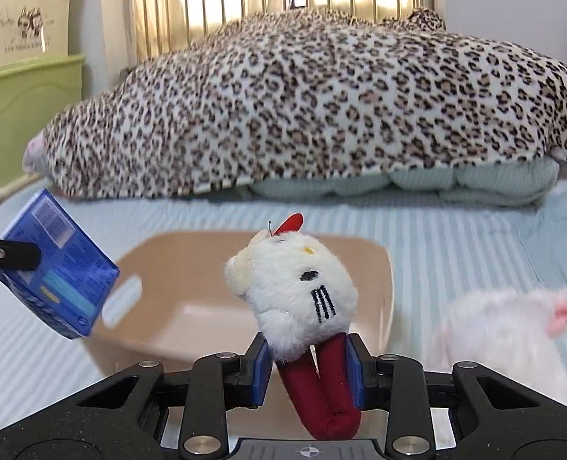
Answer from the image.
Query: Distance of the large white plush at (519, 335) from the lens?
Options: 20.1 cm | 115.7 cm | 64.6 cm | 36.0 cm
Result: 20.1 cm
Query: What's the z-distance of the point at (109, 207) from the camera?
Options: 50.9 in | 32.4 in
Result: 32.4 in
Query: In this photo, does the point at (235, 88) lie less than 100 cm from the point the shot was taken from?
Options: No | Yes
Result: Yes
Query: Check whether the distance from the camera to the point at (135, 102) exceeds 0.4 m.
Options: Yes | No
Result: Yes
